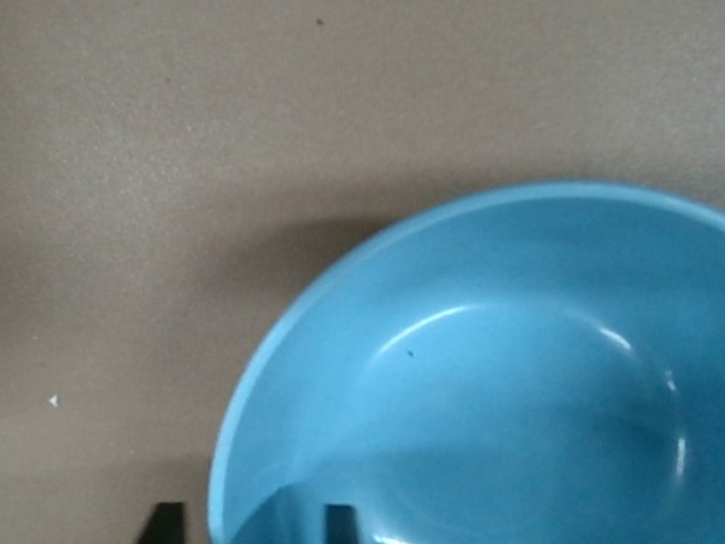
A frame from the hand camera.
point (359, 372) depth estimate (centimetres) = 17
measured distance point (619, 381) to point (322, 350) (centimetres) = 8
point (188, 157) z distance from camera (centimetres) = 17
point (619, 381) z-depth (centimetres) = 18
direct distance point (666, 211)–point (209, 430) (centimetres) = 12
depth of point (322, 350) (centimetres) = 16
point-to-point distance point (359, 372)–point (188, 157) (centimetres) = 7
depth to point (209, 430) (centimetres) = 18
